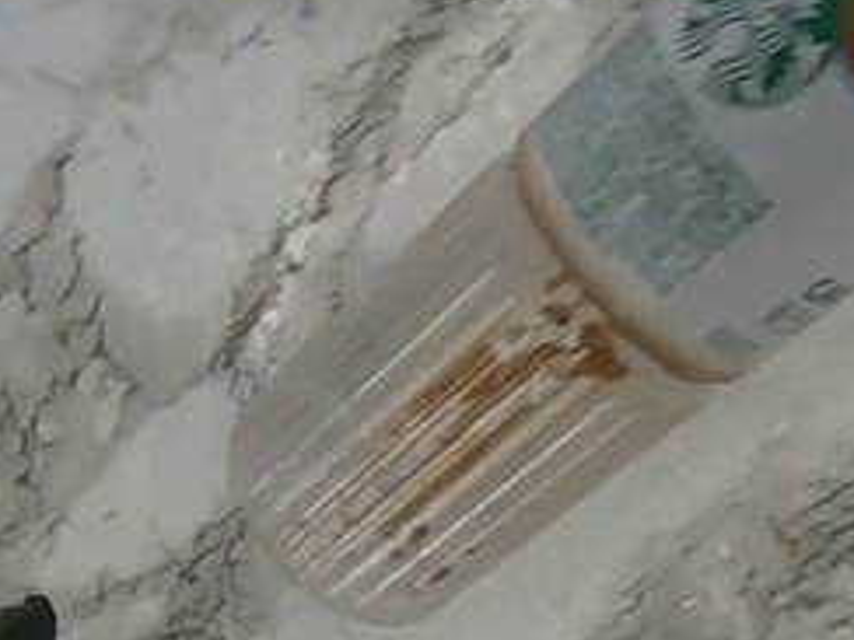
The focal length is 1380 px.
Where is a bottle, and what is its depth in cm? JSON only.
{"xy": [817, 92], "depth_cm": 18.2}
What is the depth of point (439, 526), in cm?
22.8
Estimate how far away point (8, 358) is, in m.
0.300
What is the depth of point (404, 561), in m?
0.234
